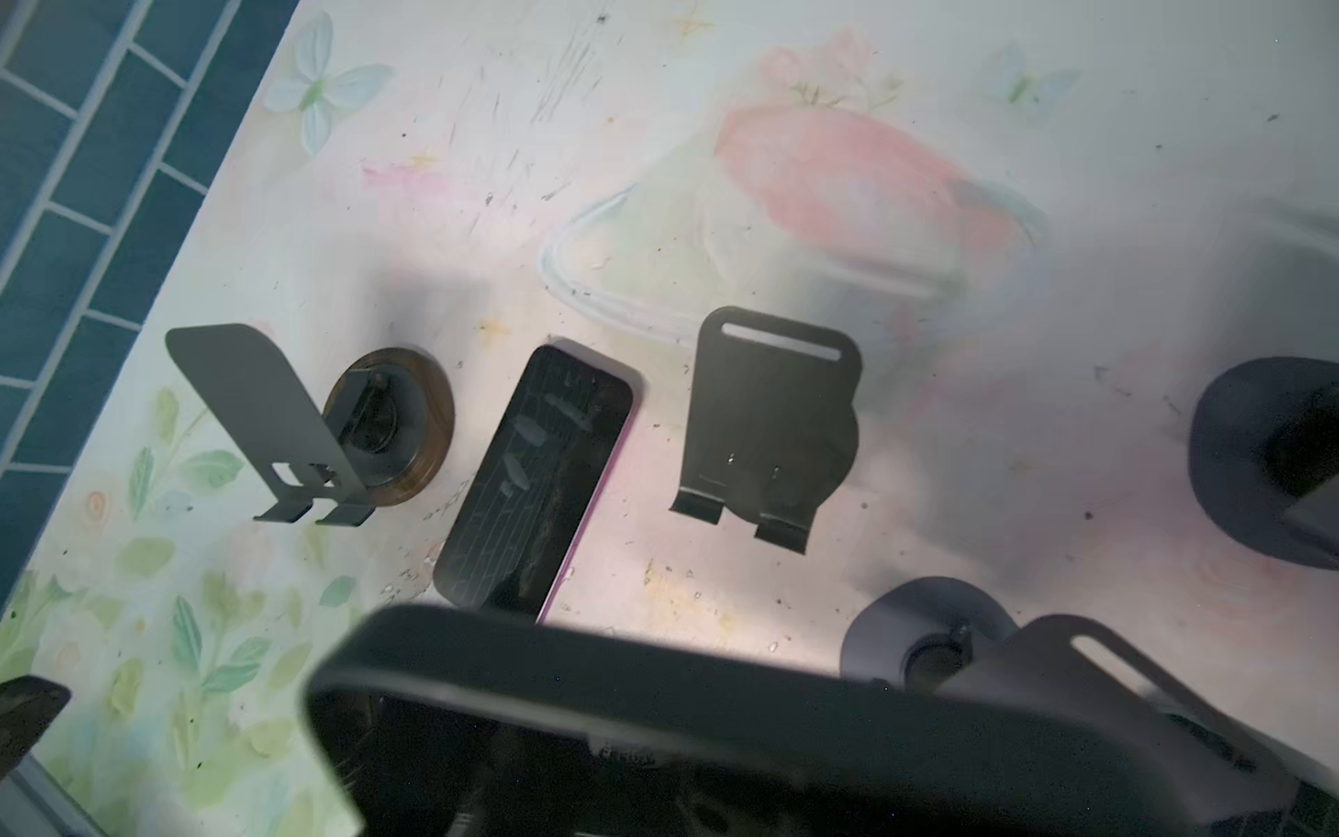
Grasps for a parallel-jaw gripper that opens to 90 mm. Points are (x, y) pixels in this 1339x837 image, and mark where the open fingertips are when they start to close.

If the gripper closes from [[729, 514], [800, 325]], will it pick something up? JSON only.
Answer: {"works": false, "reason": "slips"}

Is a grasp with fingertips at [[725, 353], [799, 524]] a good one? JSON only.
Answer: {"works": false, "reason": "finger_hits_object"}

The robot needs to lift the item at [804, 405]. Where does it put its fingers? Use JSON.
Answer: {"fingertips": [[669, 414], [861, 474]]}

